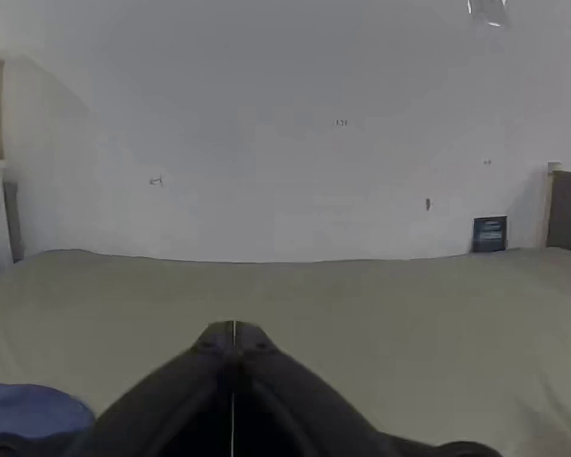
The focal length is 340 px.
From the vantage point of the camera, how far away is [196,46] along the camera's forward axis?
1.016 meters

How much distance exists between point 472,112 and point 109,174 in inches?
54.50

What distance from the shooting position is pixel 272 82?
106.6cm

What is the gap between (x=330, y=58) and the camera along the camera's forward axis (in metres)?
1.060

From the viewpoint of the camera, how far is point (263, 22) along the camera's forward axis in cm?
101.2

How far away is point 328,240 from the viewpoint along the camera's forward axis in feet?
3.961

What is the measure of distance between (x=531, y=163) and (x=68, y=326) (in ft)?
5.521

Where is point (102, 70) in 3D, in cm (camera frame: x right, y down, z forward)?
(-65.2, -56.4, 100.6)

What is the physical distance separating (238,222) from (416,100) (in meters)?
0.774

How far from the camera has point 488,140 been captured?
116.5 cm

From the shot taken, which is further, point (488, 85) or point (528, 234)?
point (528, 234)

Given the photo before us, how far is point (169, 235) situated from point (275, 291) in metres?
0.497

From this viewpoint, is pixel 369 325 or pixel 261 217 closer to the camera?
pixel 369 325

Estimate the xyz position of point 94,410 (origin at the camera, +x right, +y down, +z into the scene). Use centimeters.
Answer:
(-26.9, 28.3, 40.9)

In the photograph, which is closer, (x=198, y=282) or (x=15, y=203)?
(x=198, y=282)

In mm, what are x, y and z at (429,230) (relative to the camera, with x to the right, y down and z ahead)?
(547, 19, 1230)

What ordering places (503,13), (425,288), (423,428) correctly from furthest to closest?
(503,13) → (425,288) → (423,428)

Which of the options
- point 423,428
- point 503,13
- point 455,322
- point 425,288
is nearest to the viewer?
point 423,428

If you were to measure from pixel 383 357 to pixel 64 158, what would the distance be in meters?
1.225

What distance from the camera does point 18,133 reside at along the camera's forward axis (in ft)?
3.386

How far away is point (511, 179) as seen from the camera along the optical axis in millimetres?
1208

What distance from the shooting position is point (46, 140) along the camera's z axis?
3.450 ft

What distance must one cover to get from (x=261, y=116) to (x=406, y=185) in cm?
57.3
